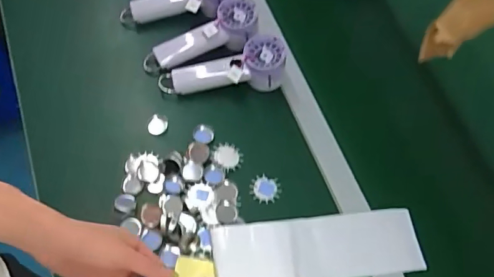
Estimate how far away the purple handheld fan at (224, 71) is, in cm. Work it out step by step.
Edge pixels: (159, 76), (284, 71)
Physical size ≈ 19.1 cm
Apparent size = √((284 - 159)² + (76 - 71)²) = 125 px
Focal length ≈ 460 px
Distance from the camera = focal length × physical size / apparent size = 460 × 19.1 / 125 = 70.3 cm
